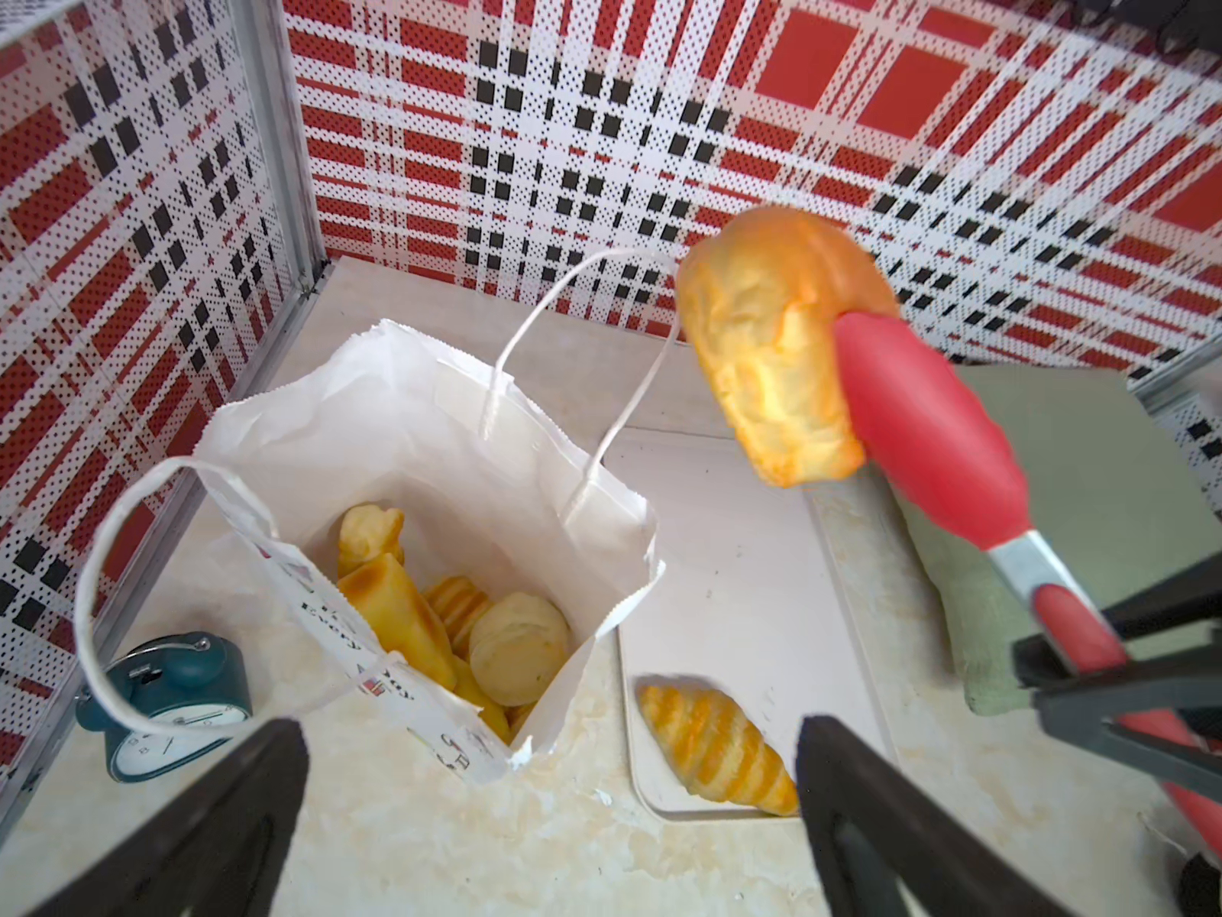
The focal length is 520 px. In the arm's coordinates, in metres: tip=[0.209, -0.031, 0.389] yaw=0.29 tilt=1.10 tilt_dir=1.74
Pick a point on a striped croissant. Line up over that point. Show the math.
Striped croissant: at (725, 766)
Where the gripper would land: (440, 819)
Gap right in the picture ≈ 0.222 m
Gap up in the picture ≈ 0.033 m
Picture right, in the arm's axes = (cos(yaw), sin(yaw)) = (cos(0.29), sin(0.29)) = (0.958, 0.286)
Picture up, in the arm's axes = (-sin(yaw), cos(yaw)) = (-0.286, 0.958)
Move = gap right * picture right + gap up * picture up = 0.222 * (0.958, 0.286) + 0.033 * (-0.286, 0.958) = (0.203, 0.095) m
Target = tip + move = (0.209, -0.031) + (0.203, 0.095) = (0.412, 0.064) m
Distance to move = sqrt(0.203^2 + 0.095^2) = 0.224 m
Lined up before moving (within 0.02 m)? 0.224 >= 0.02, so no
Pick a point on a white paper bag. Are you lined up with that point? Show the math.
White paper bag: at (409, 428)
Where the gripper would land: (440, 819)
Gap right in the picture ≈ -0.054 m
Gap up in the picture ≈ 0.208 m
Picture right, in the arm's axes = (cos(yaw), sin(yaw)) = (cos(0.29), sin(0.29)) = (0.958, 0.286)
Picture up, in the arm's axes = (-sin(yaw), cos(yaw)) = (-0.286, 0.958)
Move = gap right * picture right + gap up * picture up = -0.054 * (0.958, 0.286) + 0.208 * (-0.286, 0.958) = (-0.111, 0.184) m
Target = tip + move = (0.209, -0.031) + (-0.111, 0.184) = (0.098, 0.153) m
Distance to move = sqrt((-0.111)^2 + 0.184^2) = 0.215 m
Lined up (within 0.02 m)? 0.215 >= 0.02, so no
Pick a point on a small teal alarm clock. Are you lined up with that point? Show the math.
Small teal alarm clock: at (179, 676)
Where the gripper would land: (440, 819)
Gap right in the picture ≈ -0.183 m
Gap up in the picture ≈ 0.070 m
Picture right, in the arm's axes = (cos(yaw), sin(yaw)) = (cos(0.29), sin(0.29)) = (0.958, 0.286)
Picture up, in the arm's axes = (-sin(yaw), cos(yaw)) = (-0.286, 0.958)
Move = gap right * picture right + gap up * picture up = -0.183 * (0.958, 0.286) + 0.070 * (-0.286, 0.958) = (-0.195, 0.015) m
Target = tip + move = (0.209, -0.031) + (-0.195, 0.015) = (0.014, -0.016) m
Distance to move = sqrt((-0.195)^2 + 0.015^2) = 0.196 m
Lined up (within 0.02 m)? 0.196 >= 0.02, so no
